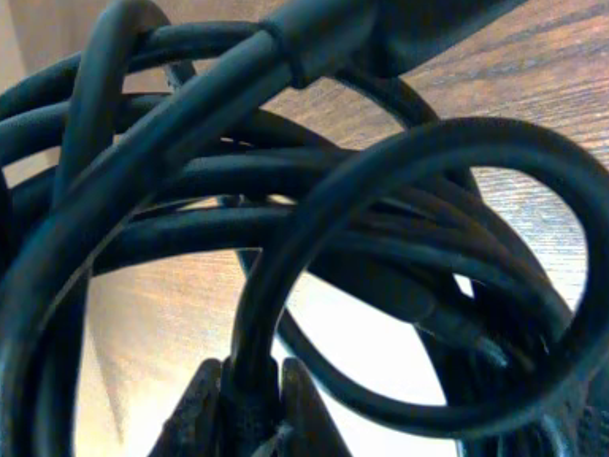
- What's the camera depth reading for the spot at pixel (122, 346)?
- 672 millimetres
- Please report the distance between the lens and the spot at pixel (327, 311).
- 291 millimetres
- What's the z-distance of the spot at pixel (440, 324) from the camera?
- 95 millimetres
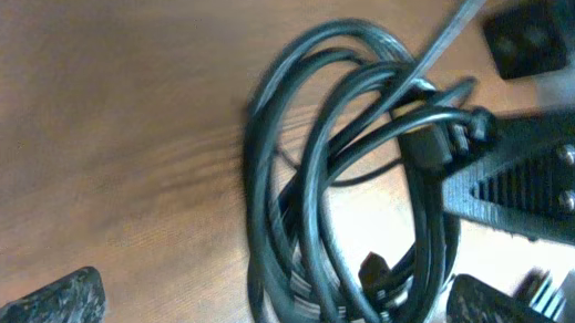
- What's the camera depth reading for the spot at pixel (304, 292)?
- 147 millimetres
- Please report the distance between the lens and the spot at pixel (65, 243).
- 225 millimetres
- What's the z-distance of the spot at pixel (535, 238) from the camera?
- 160 millimetres
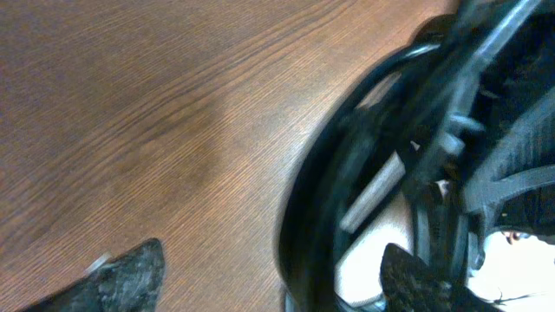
- What's the camera depth reading for the spot at pixel (51, 233)?
- 204 millimetres
- Please report the distance between the lens and the spot at pixel (150, 141).
- 245 millimetres
- What's the z-distance of the spot at pixel (276, 170) from the camera?
- 296 millimetres
